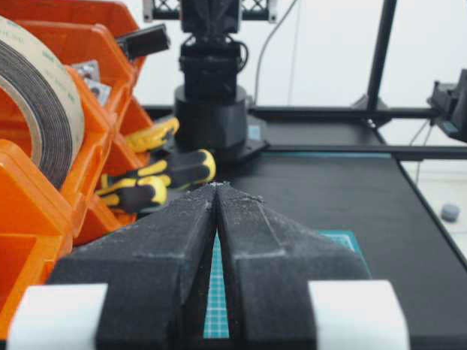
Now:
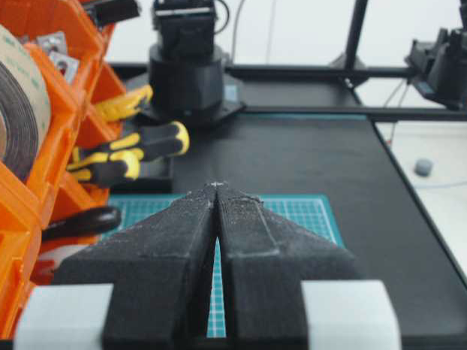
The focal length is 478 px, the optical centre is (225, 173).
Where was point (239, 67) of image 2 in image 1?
[263, 109]
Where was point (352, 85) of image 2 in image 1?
[375, 126]
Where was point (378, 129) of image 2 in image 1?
[403, 167]
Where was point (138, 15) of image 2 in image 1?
[167, 48]
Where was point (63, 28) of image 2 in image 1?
[96, 57]
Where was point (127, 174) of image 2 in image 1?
[154, 199]
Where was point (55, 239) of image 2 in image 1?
hidden
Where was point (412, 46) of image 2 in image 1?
[434, 87]
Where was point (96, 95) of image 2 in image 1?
[125, 127]
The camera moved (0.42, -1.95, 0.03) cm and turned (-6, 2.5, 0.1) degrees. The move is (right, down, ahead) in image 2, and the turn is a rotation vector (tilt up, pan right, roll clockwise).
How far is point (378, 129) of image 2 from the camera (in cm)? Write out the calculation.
Same point in image 1: (403, 167)
Lens distortion: small
Without the rotation = (403, 167) rotated by (6, -2.5, -0.1) degrees = (381, 117)
Disparity in y = 117 - 129 = -12 px
Pixels from centre = 117 - 173 = -56 px
Depth = (focal length · move down - pixels from centre · move ahead) / disparity = (478 · (-1.95) - (-56) · 0.03) / (-12) = (-932.1 - (-1.68)) / (-12) = -930.42 / (-12) = 77.5 cm
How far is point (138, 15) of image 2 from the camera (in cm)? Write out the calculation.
Same point in image 1: (167, 48)
Lens distortion: small
Without the rotation = (167, 48) rotated by (6, -2.5, -0.1) degrees = (143, -8)
Disparity in y = -8 - 15 = -23 px
Pixels from centre = -8 - 173 = -181 px
Depth = (focal length · move down - pixels from centre · move ahead) / disparity = (478 · (-1.95) - (-181) · 0.03) / (-23) = (-932.1 - (-5.43)) / (-23) = -926.67 / (-23) = 40.3 cm
